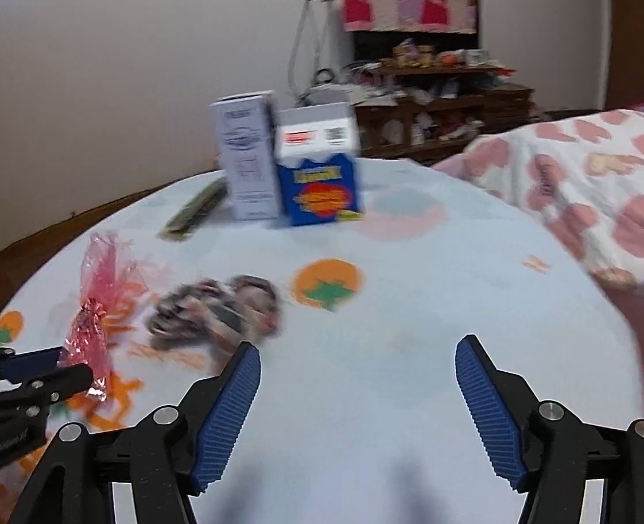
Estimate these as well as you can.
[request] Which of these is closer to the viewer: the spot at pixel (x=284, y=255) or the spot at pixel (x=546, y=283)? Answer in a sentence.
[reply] Between the spot at pixel (x=284, y=255) and the spot at pixel (x=546, y=283), the one that comes first in depth is the spot at pixel (x=546, y=283).
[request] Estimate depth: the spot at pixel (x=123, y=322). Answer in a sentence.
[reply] The range from the camera to the spot at pixel (x=123, y=322) is 27.0 centimetres.
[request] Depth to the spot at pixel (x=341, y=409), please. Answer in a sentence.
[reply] The camera is separated from the spot at pixel (x=341, y=409) by 18.5 centimetres.
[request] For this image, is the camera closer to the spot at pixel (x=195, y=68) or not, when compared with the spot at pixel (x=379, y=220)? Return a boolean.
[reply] false
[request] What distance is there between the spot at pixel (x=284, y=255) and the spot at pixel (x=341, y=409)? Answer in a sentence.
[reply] The distance from the spot at pixel (x=284, y=255) to the spot at pixel (x=341, y=409) is 16.3 centimetres.
